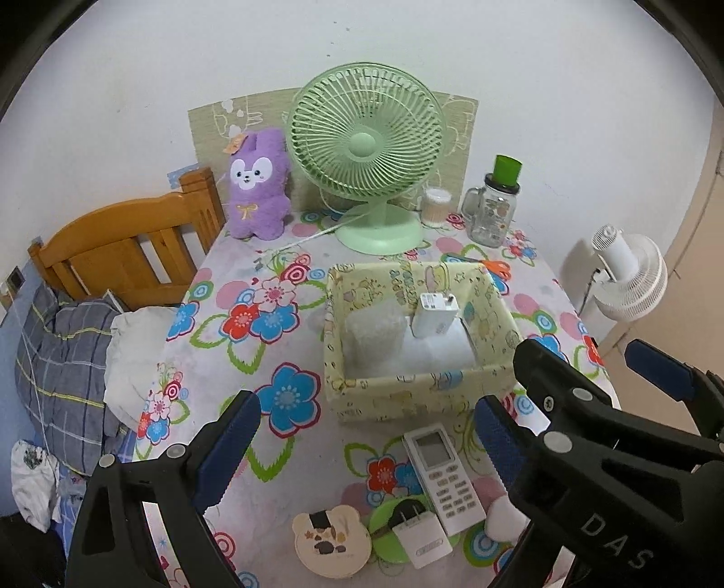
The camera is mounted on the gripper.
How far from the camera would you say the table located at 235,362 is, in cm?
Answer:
34.0 cm
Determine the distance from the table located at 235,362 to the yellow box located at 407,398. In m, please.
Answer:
0.234 m
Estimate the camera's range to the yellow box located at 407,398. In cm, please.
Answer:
23.9 cm
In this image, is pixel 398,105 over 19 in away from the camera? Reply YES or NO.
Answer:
NO
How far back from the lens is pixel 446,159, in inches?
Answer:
20.4 in
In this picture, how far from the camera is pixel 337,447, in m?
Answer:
0.277 m
